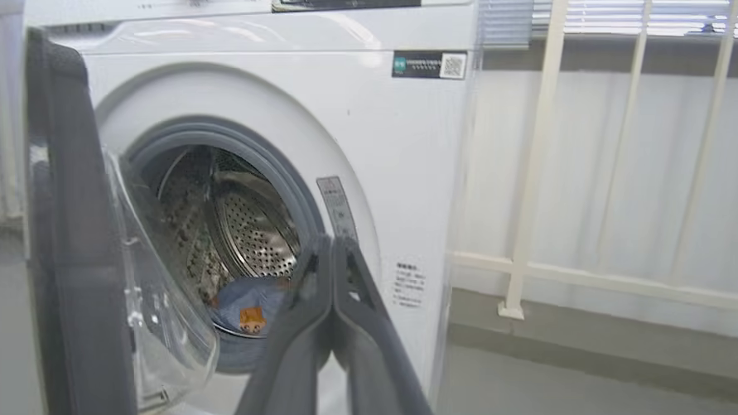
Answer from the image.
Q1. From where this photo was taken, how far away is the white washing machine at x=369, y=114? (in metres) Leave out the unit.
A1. 0.38

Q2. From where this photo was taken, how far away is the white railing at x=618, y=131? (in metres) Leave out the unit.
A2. 1.05

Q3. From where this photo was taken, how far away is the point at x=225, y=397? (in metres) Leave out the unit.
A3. 0.51

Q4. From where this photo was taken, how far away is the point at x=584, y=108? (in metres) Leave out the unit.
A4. 1.06

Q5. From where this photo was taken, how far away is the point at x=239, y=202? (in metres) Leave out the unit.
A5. 0.77

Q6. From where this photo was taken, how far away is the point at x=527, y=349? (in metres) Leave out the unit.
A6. 1.09

